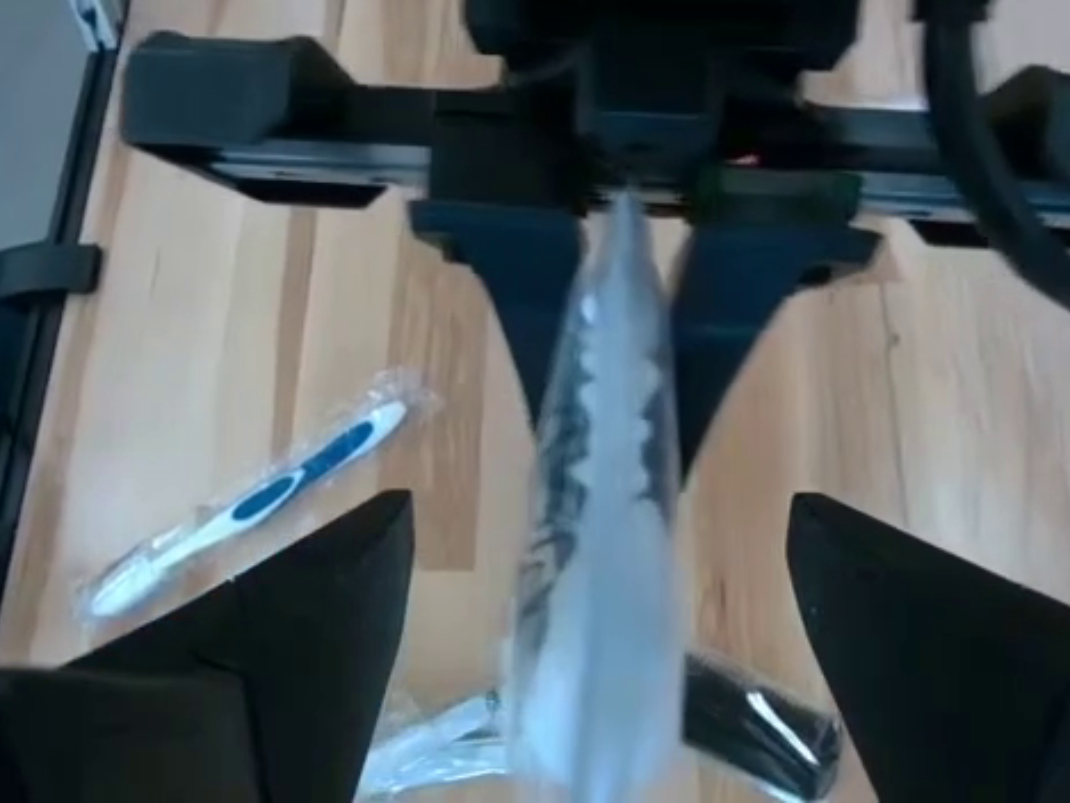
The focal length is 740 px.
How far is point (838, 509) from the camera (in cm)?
9.6
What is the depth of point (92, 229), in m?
0.390
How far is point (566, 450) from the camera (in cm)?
11.9
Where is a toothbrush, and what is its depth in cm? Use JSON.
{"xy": [138, 573], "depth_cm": 31.8}
